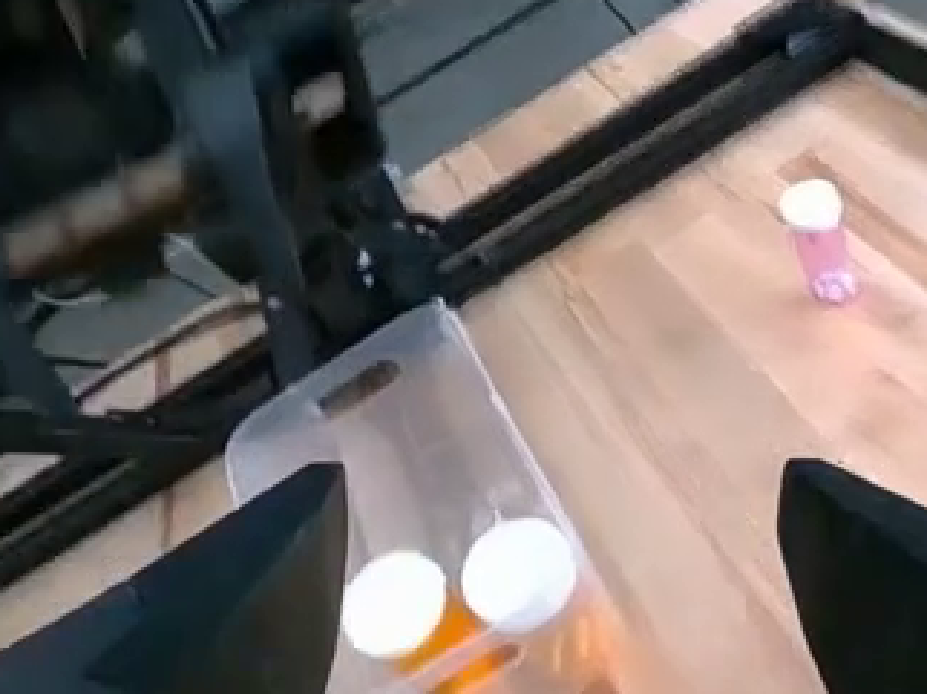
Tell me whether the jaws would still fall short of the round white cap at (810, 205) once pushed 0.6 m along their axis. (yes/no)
no
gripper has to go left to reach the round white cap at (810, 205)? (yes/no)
no
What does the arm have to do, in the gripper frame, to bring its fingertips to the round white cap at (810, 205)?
0.144 m to the right / 0.043 m down / 0.346 m forward
